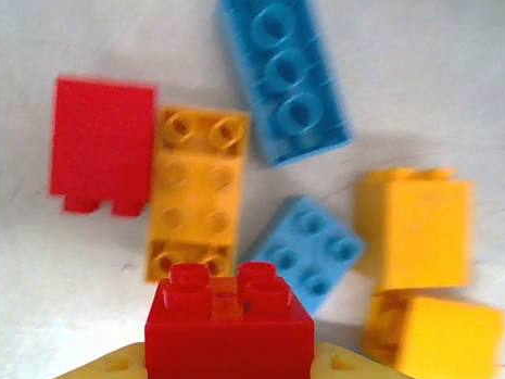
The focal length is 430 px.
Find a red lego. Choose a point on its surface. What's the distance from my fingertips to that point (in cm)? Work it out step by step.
Where the fingertips would meet: pixel (229, 370), depth ~ 9.3 cm
Red lego: pixel (230, 340), depth ~ 7.7 cm
Ahead = object depth - fingertip depth = 7.7 - 9.3 = -1.6 cm
Right of the fingertips ~ 0.0 cm
Down from the fingertips ~ -1.1 cm
Total distance = sqrt(ahead**2 + right**2 + down**2) = sqrt((-1.6)**2 + 0.0**2 + (-1.1)**2) = 1.9 cm
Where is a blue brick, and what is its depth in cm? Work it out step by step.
Pixel: (269, 28)
Edge pixels: (241, 81), (324, 56)
Size in the image = sqrt((324 - 241)**2 + (81 - 56)**2) = 87 px
True size ~ 3.2 cm
Depth = focal length * true size / size in the image = 430 * 3.2 / 87 = 15.8 cm
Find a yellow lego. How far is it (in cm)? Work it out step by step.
Pixel: (412, 215)
Edge pixels: (413, 169), (413, 287)
Size in the image = 287 - 169 = 118 px
True size ~ 4.2 cm
Depth = focal length * true size / size in the image = 430 * 4.2 / 118 = 15.3 cm
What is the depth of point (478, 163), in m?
0.187
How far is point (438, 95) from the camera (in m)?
0.183
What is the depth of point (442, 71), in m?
0.183
